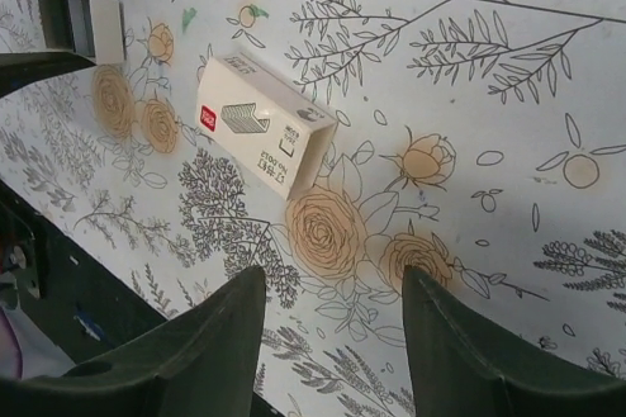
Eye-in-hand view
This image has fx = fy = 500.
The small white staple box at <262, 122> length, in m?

roughly 0.057 m

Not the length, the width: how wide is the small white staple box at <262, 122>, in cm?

roughly 3.4 cm

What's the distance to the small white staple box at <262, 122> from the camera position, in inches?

roughly 7.0 in

